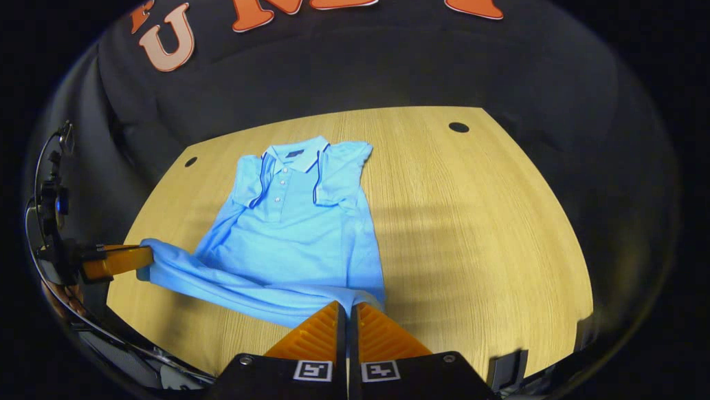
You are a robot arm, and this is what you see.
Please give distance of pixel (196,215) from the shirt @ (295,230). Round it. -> 28 centimeters.
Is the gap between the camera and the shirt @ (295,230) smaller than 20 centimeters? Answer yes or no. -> No.
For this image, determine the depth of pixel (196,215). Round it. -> 41 centimeters.
